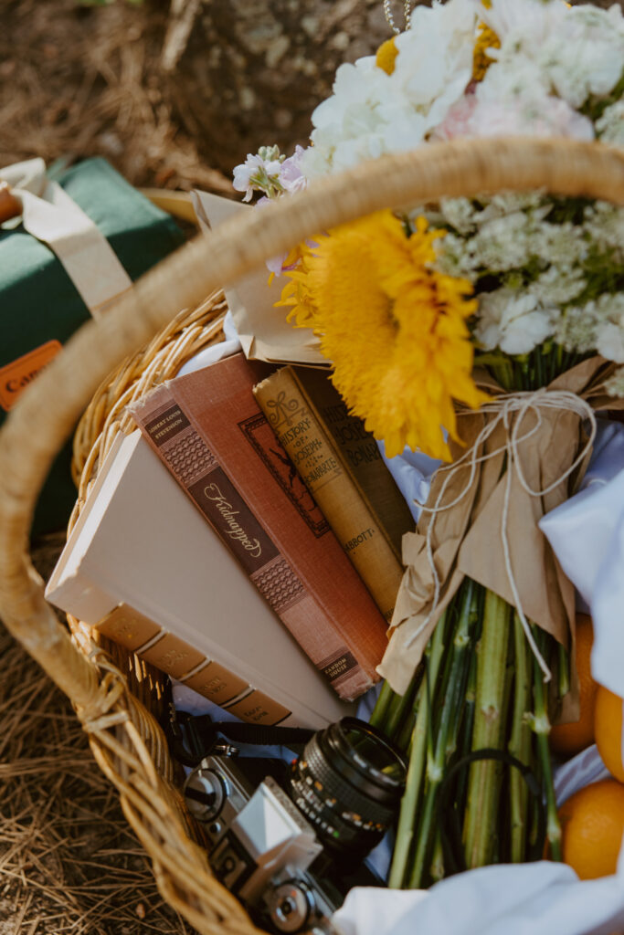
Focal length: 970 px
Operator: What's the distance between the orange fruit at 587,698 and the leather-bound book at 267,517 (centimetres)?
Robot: About 19.8 cm
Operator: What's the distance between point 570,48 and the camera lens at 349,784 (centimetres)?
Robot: About 34.1 cm
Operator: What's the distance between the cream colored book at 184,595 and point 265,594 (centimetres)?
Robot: About 5.2 cm
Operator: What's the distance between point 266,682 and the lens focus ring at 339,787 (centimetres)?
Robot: About 9.4 cm
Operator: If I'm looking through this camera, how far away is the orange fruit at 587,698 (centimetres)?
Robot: About 50.6 cm
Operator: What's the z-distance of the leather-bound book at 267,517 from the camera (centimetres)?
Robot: About 54.9 cm
